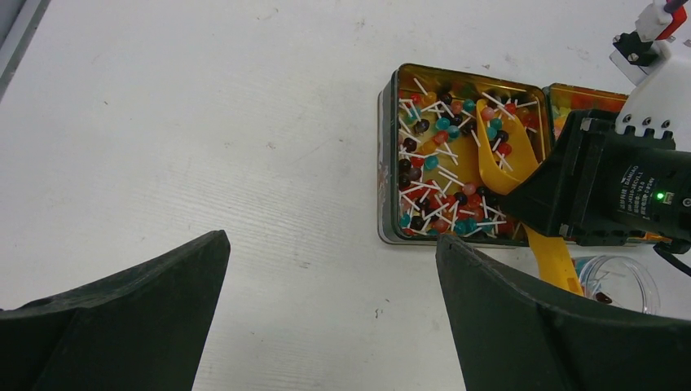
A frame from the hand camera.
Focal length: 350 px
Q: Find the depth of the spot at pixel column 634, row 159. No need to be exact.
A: 0.24 meters
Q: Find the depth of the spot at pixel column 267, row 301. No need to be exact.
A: 0.31 meters
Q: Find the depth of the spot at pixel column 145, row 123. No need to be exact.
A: 0.32 meters
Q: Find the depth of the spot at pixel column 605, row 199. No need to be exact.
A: 0.25 meters
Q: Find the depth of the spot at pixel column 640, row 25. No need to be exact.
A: 0.24 meters
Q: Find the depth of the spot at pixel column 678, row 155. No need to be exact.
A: 0.22 meters
